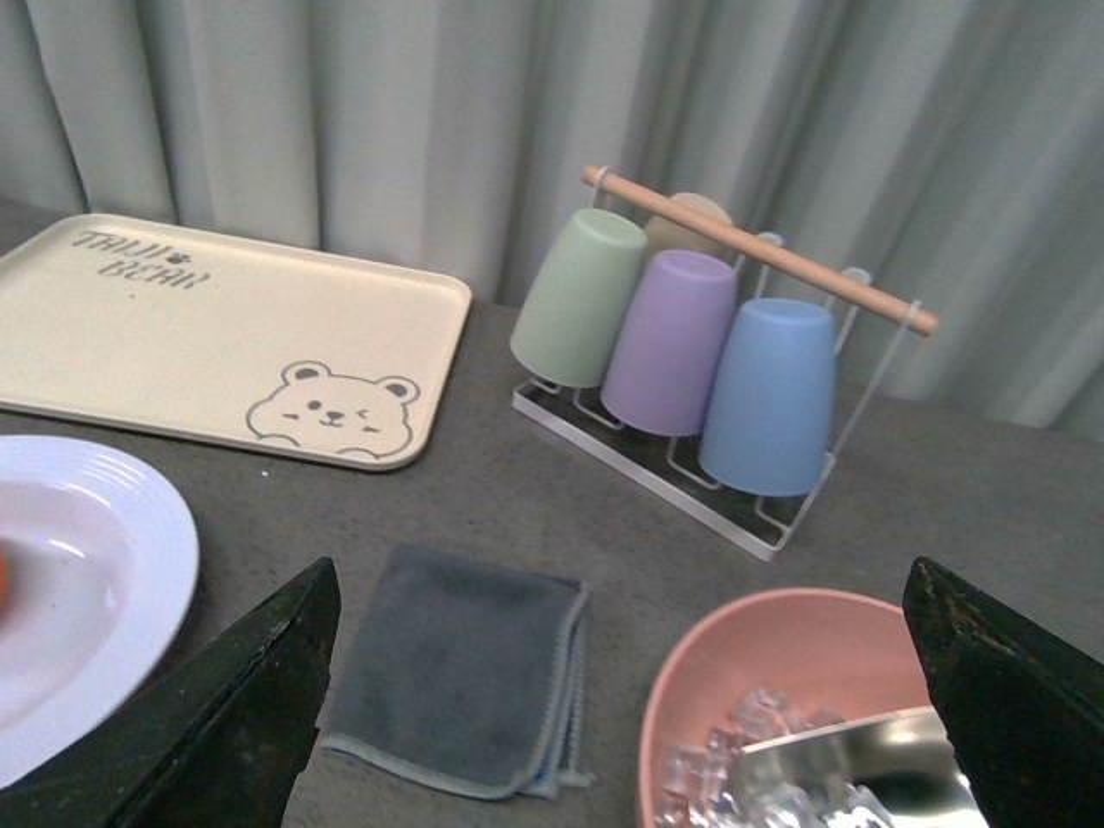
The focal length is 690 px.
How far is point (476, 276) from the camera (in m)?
0.673
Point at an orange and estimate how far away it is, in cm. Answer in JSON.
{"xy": [6, 582], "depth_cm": 36.8}
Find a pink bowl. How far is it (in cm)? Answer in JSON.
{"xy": [777, 663], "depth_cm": 34.1}
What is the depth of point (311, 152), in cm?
61.7
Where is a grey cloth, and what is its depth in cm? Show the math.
Location: (457, 675)
Edges: (349, 652), (582, 701)
Apparent span = √((582 - 349)² + (701 - 652)²) = 238 px
Physical span ≈ 12.7 cm
Distance = focal length · physical span / apparent span = 690 · 12.7 / 238 = 36.8 cm
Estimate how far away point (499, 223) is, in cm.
64.0
